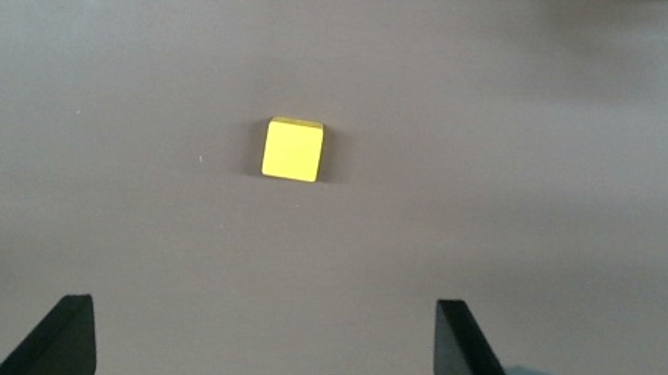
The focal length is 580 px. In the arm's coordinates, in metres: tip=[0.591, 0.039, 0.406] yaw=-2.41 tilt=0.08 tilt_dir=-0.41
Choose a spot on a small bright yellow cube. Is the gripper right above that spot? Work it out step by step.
Small bright yellow cube: at (293, 144)
Spot straight below the gripper: (307, 152)
Offset right in the picture ~ -0.012 m
Offset up in the picture ~ 0.009 m
Picture right, in the arm's axes = (cos(yaw), sin(yaw)) = (cos(-2.41), sin(-2.41)) = (-0.744, -0.668)
Picture up, in the arm's axes = (-sin(yaw), cos(yaw)) = (0.668, -0.744)
Move = offset right * picture right + offset up * picture up = -0.012 * (-0.744, -0.668) + 0.009 * (0.668, -0.744) = (0.015, 0.001) m
Target = tip + move = (0.591, 0.039) + (0.015, 0.001) = (0.606, 0.040) m
Distance to move = sqrt(0.015**2 + 0.001**2) = 0.015 m
Lined up (within 0.02 m)? 0.015 < 0.02, so yes
